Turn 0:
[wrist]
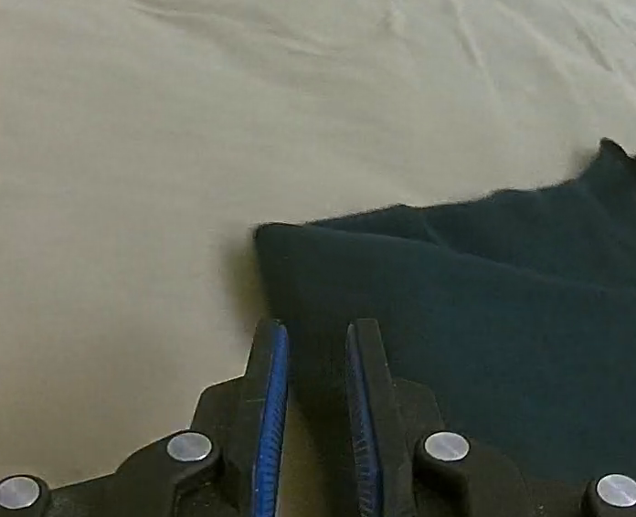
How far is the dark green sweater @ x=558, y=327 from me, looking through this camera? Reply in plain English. Its depth is about 22.9 centimeters.
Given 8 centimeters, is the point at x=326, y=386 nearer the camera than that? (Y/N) N.
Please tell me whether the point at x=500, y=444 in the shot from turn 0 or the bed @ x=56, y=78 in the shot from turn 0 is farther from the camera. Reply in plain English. The bed @ x=56, y=78 in the shot from turn 0.
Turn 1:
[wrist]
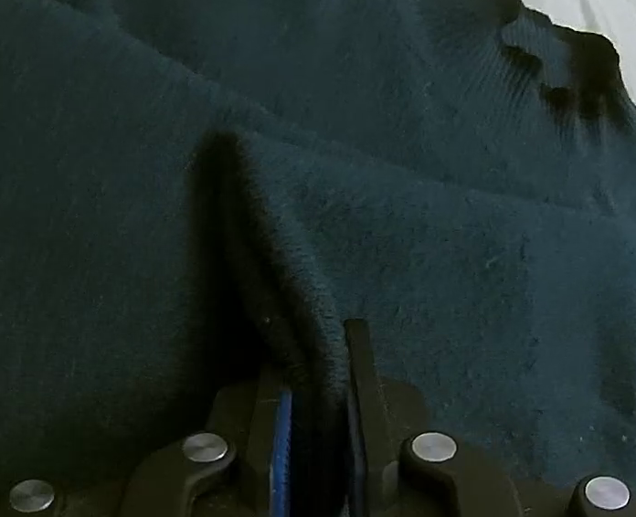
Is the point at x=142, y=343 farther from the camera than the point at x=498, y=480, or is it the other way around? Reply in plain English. That's the point at x=142, y=343.
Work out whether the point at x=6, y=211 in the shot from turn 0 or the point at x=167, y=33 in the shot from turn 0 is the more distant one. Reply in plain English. The point at x=167, y=33 in the shot from turn 0 is the more distant one.
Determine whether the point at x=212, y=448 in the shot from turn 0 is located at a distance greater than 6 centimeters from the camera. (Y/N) Y.
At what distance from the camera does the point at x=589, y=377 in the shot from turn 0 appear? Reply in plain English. 21.5 centimeters.
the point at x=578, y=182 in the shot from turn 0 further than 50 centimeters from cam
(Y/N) N.
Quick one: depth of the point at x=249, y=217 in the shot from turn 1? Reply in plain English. Approximately 11.4 centimeters.
